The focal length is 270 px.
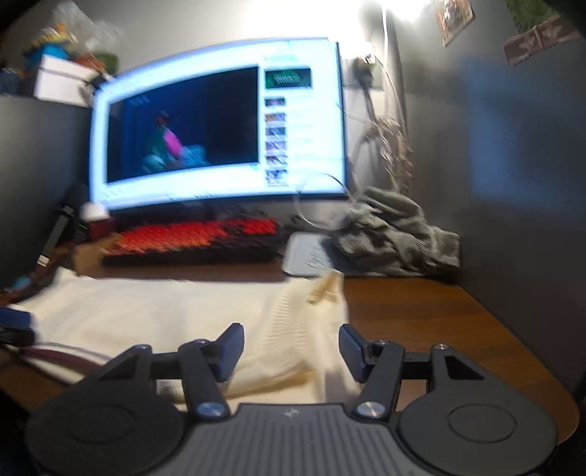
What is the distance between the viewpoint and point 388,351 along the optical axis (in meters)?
0.088

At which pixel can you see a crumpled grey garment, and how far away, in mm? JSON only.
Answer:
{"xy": [395, 234], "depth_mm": 347}

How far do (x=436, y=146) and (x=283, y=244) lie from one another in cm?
30.2

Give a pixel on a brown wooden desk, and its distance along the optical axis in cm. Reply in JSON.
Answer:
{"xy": [432, 311], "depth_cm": 25.4}

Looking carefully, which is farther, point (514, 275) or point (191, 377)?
point (514, 275)

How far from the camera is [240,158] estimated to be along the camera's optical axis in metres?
0.490

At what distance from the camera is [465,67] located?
214 mm

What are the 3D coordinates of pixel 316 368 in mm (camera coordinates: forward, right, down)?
(161, 15, 64)

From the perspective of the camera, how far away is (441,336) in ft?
0.689

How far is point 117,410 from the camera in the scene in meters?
0.048

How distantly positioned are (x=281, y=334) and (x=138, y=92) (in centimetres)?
62.7

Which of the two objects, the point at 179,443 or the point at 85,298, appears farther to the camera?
the point at 85,298

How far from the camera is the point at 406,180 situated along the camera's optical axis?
0.432m

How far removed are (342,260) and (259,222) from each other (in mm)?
198

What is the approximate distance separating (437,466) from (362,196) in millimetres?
387

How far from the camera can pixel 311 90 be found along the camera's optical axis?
44.4 centimetres

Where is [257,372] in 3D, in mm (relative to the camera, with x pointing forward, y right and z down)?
(155, -21, 65)

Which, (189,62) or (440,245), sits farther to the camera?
(189,62)

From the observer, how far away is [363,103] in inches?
21.44
